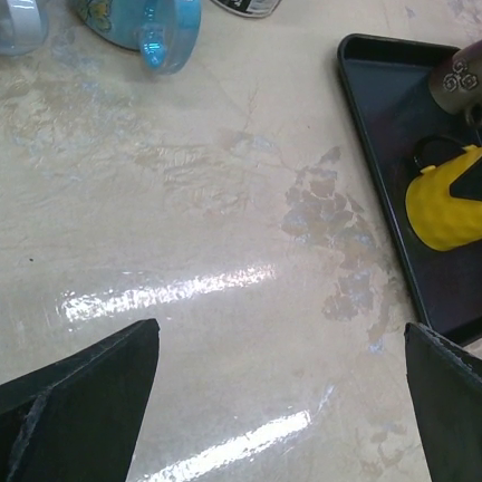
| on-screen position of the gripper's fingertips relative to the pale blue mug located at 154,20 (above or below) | below |
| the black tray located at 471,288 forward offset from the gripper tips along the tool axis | 21.7 cm |
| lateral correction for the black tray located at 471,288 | right |
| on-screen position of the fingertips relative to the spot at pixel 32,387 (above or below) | above |
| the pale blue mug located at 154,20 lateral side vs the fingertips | left |
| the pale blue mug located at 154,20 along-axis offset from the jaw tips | 24.7 cm |
